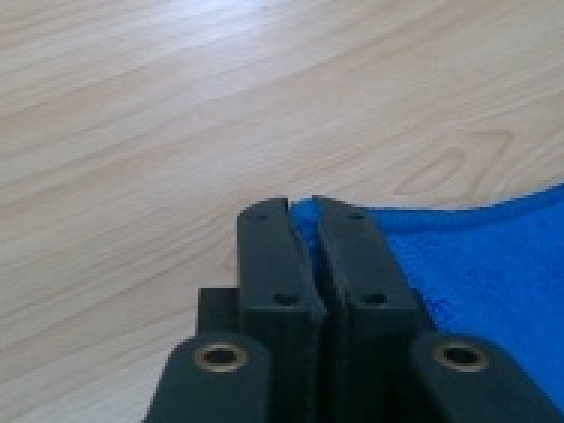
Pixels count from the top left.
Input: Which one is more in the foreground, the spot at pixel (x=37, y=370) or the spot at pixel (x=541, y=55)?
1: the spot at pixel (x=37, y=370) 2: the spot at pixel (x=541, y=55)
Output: 1
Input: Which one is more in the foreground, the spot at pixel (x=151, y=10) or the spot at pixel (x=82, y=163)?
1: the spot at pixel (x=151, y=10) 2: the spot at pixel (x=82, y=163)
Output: 2
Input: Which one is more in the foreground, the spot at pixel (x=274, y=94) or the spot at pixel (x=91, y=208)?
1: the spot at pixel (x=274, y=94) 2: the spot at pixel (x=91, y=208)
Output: 2
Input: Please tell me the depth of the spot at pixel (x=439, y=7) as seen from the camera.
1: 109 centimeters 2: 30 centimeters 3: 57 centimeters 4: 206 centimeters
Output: 2
